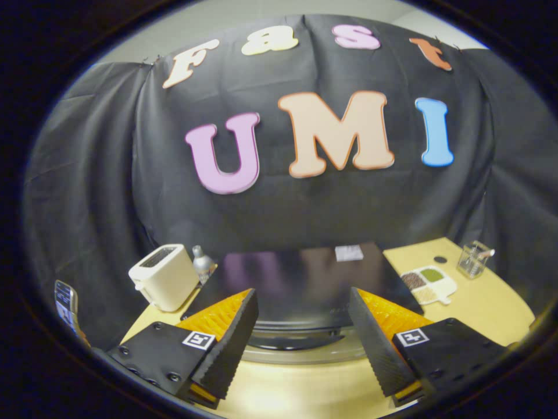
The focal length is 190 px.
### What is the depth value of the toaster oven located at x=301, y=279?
0.264 m

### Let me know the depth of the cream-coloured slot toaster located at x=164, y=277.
0.420 m

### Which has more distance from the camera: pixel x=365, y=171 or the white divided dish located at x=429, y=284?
pixel x=365, y=171

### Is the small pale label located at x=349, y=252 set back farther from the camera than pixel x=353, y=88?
no

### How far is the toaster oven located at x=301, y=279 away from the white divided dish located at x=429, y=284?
0.399 m

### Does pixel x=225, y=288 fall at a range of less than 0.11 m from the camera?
no

